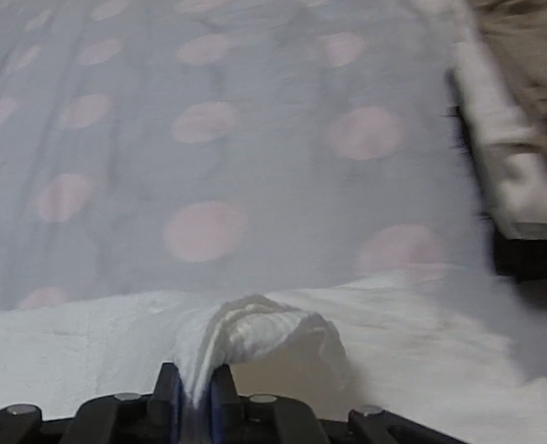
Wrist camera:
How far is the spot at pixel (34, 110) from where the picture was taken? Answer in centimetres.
The spot at pixel (34, 110) appears at a camera distance of 63.1cm.
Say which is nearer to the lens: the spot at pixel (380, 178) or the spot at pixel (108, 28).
Of the spot at pixel (380, 178) and the spot at pixel (108, 28), the camera is closer to the spot at pixel (380, 178).
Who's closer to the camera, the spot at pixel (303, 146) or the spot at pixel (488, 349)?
Depth-wise, of the spot at pixel (303, 146) and the spot at pixel (488, 349), the nearer is the spot at pixel (488, 349).
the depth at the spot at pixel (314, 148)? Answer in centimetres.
From the lens, the spot at pixel (314, 148) is about 47.6cm away.
